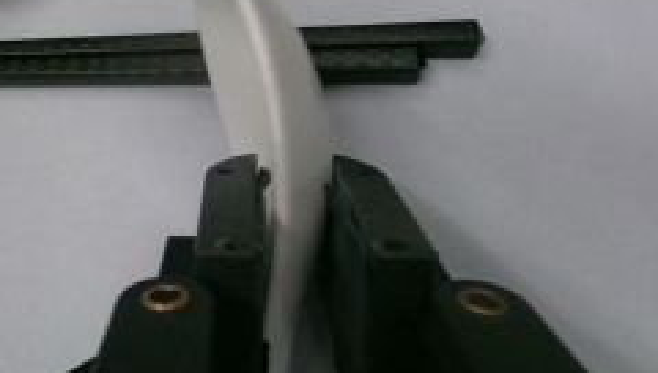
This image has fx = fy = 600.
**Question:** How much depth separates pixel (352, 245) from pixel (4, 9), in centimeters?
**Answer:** Approx. 6cm.

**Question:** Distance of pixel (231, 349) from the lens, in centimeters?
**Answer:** Approx. 7cm.

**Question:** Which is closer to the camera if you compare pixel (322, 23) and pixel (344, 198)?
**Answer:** Pixel (344, 198).

